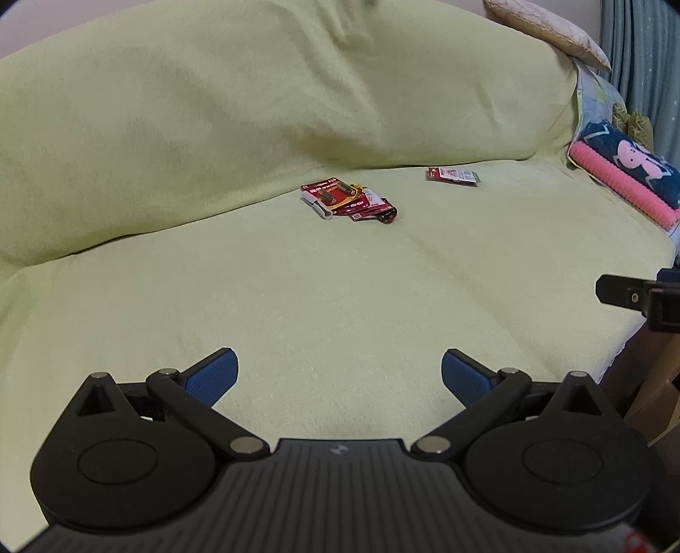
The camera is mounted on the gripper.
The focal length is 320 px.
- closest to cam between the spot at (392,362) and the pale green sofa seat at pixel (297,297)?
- the spot at (392,362)
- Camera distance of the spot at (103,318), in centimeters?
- 34.2 centimeters
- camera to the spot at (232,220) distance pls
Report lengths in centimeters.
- 52.9 centimeters
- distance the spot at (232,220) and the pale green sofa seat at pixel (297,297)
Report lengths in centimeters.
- 23.6 centimeters
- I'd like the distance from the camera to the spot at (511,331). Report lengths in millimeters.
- 345 millimeters
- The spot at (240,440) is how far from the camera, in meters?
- 0.063 meters
